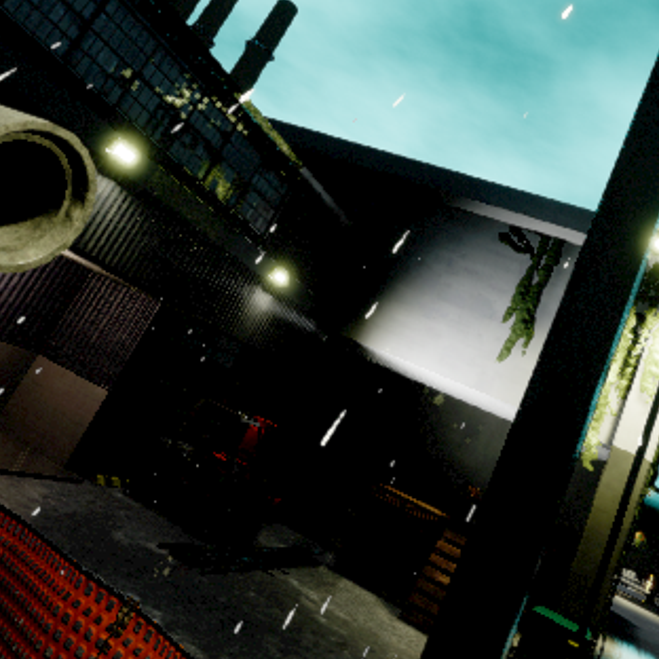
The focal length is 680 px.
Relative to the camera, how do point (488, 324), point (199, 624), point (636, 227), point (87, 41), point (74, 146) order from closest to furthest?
point (636, 227), point (74, 146), point (199, 624), point (87, 41), point (488, 324)

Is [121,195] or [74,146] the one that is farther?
[121,195]

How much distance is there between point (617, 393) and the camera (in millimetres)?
17088

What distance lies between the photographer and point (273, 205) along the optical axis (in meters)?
16.3

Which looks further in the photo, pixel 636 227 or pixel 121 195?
pixel 121 195

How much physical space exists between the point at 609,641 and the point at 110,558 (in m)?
19.3

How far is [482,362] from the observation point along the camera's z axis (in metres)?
18.8

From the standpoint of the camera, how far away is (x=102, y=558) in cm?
1046

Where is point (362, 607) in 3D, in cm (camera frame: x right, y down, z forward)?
(80, 515, 1404)

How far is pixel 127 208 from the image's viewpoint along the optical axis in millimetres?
12685

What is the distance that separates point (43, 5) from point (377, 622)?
11725 mm

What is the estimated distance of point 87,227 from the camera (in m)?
12.2

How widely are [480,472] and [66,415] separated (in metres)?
12.7

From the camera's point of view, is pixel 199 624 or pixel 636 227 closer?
pixel 636 227

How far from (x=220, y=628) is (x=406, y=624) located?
18.6ft

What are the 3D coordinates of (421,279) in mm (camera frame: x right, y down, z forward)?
(2877, -1594, 20200)

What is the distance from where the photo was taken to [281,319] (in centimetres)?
1824

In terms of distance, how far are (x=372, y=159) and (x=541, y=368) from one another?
1988 centimetres

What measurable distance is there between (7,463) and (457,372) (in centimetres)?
1081

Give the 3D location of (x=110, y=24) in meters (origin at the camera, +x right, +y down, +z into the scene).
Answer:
(-3.44, -4.99, 11.01)

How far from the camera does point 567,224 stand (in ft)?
58.5

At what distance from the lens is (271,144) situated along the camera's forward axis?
15.1m

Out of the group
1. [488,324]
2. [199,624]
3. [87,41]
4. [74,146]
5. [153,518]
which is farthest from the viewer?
[488,324]
